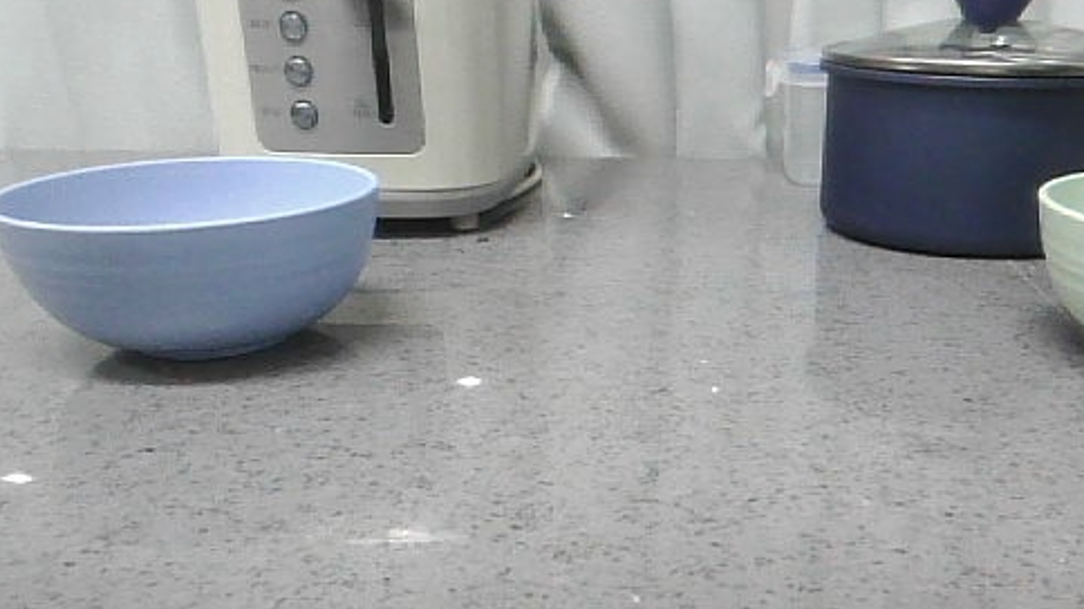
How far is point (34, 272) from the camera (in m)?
0.37
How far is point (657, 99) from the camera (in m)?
0.85
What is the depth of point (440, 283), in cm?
58.6
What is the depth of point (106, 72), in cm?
80.8
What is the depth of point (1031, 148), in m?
0.52
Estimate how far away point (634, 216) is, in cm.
88.9
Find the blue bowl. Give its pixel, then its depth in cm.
(153, 256), 35.6 cm
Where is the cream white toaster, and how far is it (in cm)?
(406, 59), 54.3 cm
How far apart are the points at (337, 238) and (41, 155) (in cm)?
59.6
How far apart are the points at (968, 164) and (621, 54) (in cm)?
40.0
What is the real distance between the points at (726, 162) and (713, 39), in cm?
8.8
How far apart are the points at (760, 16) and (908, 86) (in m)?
0.35
